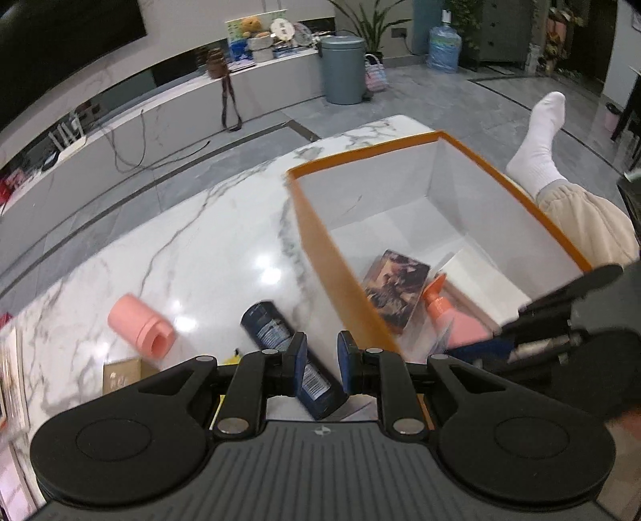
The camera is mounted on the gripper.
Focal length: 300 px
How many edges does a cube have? 12 edges
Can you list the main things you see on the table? an open box, a dark bottle, a pink cylinder, a small tan box
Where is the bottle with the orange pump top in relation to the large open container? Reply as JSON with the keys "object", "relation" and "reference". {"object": "bottle with orange pump top", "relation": "in", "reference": "large open container"}
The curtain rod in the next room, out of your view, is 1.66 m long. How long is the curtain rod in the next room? 1.66 m
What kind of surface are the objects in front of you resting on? They are resting on a glossy white marble-patterned tabletop with grey veins.
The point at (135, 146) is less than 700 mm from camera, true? no
